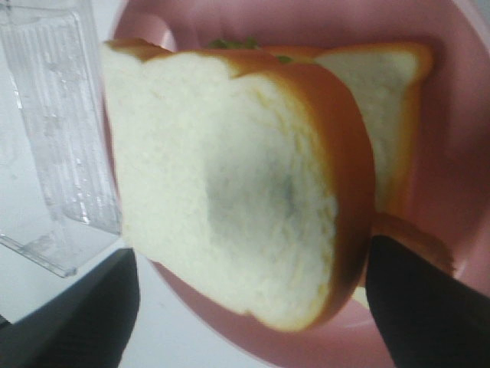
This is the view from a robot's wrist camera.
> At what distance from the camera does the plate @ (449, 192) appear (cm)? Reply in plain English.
The range from the camera to the plate is 14.4 centimeters.
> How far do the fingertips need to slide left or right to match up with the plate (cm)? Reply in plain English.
I need to move sideways to line up with the plate, and the move is 7.2 centimeters to the right.
